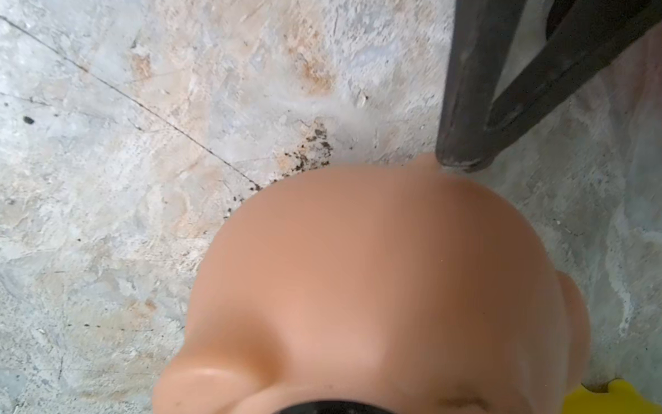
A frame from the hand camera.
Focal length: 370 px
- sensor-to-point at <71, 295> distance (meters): 0.161
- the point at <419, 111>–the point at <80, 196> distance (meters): 0.142
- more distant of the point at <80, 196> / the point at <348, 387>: point at <80, 196>
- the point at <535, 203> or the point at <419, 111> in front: point at <419, 111>
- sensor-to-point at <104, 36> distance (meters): 0.133
